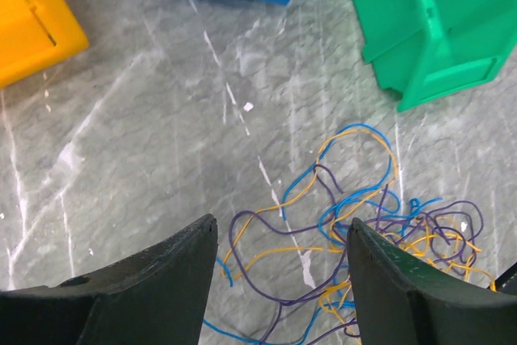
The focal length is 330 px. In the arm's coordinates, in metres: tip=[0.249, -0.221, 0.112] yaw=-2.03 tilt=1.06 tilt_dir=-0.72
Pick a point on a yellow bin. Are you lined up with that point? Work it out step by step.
Yellow bin: pixel (28, 35)
Going straight down, the gripper lands at: (229, 221)
Error right in the image: about -0.115 m
Error up in the image: about 0.090 m
Image right, in the arm's axes = (cos(yaw), sin(yaw)) = (cos(-2.03), sin(-2.03)) = (-0.443, -0.896)
Image up, in the arm's axes = (-sin(yaw), cos(yaw)) = (0.896, -0.443)
Move = error right * image right + error up * image up = -0.115 * (-0.443, -0.896) + 0.090 * (0.896, -0.443) = (0.132, 0.063) m
New position = tip + move = (0.249, -0.221) + (0.132, 0.063) = (0.381, -0.158) m
Distance to move = sqrt(0.132^2 + 0.063^2) = 0.146 m
Lined up (within 0.02 m)? 0.146 >= 0.02, so no
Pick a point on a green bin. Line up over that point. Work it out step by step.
Green bin: pixel (415, 30)
Going straight down, the gripper lands at: (229, 221)
Error right in the image: about 0.110 m
Error up in the image: about 0.135 m
Image right, in the arm's axes = (cos(yaw), sin(yaw)) = (cos(-2.03), sin(-2.03)) = (-0.443, -0.896)
Image up, in the arm's axes = (-sin(yaw), cos(yaw)) = (0.896, -0.443)
Move = error right * image right + error up * image up = 0.110 * (-0.443, -0.896) + 0.135 * (0.896, -0.443) = (0.072, -0.158) m
New position = tip + move = (0.249, -0.221) + (0.072, -0.158) = (0.321, -0.379) m
Distance to move = sqrt(0.072^2 + (-0.158)^2) = 0.174 m
Already lined up (within 0.02 m)? 0.174 >= 0.02, so no
